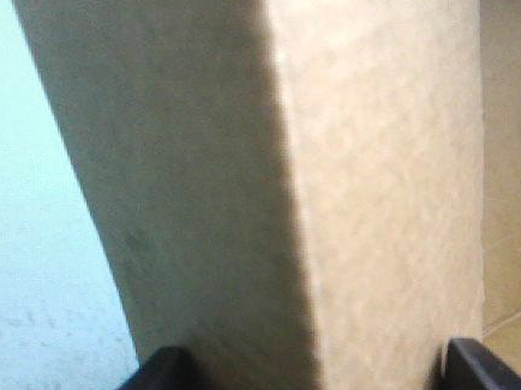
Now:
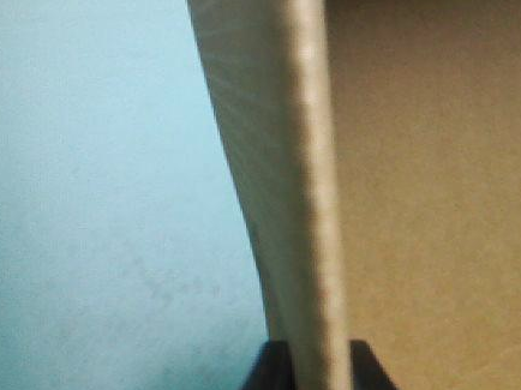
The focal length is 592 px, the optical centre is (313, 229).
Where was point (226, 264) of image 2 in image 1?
[65, 297]
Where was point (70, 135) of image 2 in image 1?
out of view
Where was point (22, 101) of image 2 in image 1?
out of view
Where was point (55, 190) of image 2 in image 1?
out of view
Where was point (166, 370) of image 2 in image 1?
out of view
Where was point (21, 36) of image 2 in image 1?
out of view
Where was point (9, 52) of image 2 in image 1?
out of view
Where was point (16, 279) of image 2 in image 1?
out of view
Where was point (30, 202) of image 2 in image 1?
out of view
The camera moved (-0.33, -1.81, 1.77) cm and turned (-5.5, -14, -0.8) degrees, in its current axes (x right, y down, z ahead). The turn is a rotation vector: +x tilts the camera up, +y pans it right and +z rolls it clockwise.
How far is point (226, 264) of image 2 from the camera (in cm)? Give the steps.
Same point in image 1: (65, 297)
Lens distortion: small
Corrected for the turn = (65, 297) rotated by (5.5, 14, 0.8) degrees = (223, 235)
Disparity in y = 235 - 264 = -29 px
Pixels from centre = 235 - 229 = 6 px
Depth = (focal length · move down - pixels from centre · move ahead) / disparity = (592 · (-1.81) - 6 · 1.77) / (-29) = (-1071.52 - 10.62) / (-29) = -1082.14 / (-29) = 37.3 cm
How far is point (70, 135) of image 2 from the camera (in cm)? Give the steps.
Same point in image 1: out of view, so can't triangulate
Depth ≈ 38.2 cm
